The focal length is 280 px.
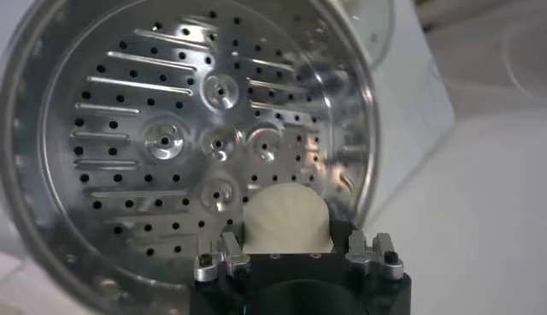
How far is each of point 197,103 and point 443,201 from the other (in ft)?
1.592

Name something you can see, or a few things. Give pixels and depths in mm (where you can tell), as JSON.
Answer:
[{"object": "bare perforated tray", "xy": [171, 136], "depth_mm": 261}, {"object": "baozi", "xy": [286, 221]}]

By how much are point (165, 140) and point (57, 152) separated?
82 mm

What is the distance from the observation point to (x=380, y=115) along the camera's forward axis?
0.288 metres

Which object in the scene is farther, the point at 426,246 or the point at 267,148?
the point at 426,246

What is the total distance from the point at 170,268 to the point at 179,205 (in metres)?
0.061

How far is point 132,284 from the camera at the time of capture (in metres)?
0.238

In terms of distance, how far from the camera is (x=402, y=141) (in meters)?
0.611

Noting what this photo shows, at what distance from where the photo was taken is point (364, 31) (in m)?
0.548

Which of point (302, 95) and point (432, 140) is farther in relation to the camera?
point (432, 140)

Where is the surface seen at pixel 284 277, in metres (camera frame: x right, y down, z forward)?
(0.005, 0.060, 0.147)

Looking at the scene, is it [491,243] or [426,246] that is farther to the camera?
[426,246]

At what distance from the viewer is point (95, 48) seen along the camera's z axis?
0.227 metres

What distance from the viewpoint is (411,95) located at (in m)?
0.614

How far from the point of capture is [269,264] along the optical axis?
0.515ft

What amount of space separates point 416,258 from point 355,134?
28.8 cm

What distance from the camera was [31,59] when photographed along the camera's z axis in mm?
172

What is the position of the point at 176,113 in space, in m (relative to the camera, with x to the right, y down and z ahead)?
(-0.092, -0.046, 0.262)
